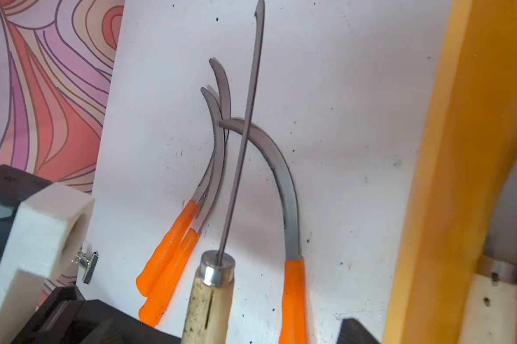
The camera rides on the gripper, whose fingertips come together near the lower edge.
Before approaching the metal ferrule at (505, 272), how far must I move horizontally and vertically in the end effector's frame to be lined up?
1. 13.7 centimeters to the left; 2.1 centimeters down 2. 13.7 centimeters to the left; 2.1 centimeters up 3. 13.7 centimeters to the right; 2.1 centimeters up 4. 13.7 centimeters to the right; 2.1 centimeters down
4. 13.7 centimeters to the right; 2.1 centimeters down
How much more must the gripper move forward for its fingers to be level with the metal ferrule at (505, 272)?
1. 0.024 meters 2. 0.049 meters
2. 0.049 meters
